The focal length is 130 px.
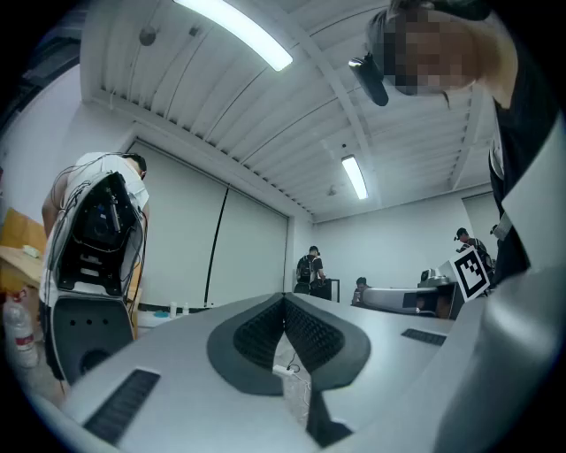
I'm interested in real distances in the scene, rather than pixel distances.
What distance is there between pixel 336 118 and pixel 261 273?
2.821m

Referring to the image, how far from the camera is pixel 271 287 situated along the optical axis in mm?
2650

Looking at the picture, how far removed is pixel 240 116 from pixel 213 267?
217.1 cm

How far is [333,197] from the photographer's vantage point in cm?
309.4

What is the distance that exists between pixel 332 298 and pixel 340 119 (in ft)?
10.720

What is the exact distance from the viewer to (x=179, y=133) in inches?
55.22

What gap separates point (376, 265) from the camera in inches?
104.45

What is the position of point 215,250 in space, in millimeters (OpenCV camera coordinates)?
(-1035, 351, 1932)

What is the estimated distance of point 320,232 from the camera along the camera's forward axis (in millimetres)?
3841

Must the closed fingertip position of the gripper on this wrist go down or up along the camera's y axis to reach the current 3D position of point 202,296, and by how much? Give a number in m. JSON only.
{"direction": "down", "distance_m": 0.934}

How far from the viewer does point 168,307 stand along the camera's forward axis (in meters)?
1.253

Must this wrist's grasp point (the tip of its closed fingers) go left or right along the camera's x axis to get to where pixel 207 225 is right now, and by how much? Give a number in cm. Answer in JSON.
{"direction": "left", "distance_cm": 115.9}

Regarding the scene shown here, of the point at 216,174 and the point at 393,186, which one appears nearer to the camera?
the point at 216,174

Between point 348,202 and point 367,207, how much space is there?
50.7 centimetres

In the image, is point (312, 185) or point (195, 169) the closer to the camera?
point (195, 169)

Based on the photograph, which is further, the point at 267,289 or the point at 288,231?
the point at 288,231

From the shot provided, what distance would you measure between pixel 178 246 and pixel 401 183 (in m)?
4.145

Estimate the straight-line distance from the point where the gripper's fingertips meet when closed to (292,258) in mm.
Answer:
3016

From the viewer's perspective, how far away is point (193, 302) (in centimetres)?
151.5

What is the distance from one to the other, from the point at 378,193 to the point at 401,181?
575 mm

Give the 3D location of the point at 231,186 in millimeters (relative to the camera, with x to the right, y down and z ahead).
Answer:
(-939, -776, 2318)

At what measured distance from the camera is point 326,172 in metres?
2.348

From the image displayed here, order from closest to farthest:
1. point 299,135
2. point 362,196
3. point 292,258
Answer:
point 299,135
point 362,196
point 292,258

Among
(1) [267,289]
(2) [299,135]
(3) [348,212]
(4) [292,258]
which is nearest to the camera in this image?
(2) [299,135]

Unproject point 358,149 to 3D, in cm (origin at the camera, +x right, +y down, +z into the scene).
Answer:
(120.2, -123.4, 176.0)

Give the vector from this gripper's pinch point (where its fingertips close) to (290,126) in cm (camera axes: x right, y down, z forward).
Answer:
(10.5, -143.7, 143.8)

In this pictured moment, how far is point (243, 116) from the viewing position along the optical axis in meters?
1.409
